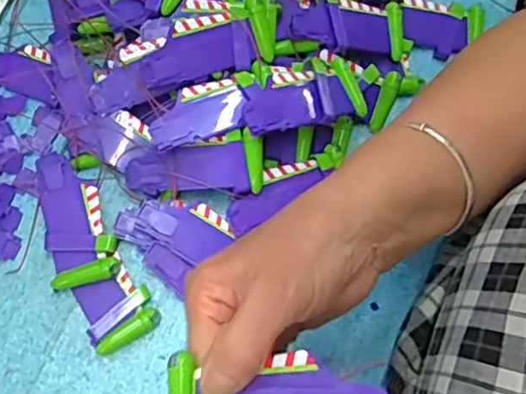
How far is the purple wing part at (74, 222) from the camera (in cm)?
39.8
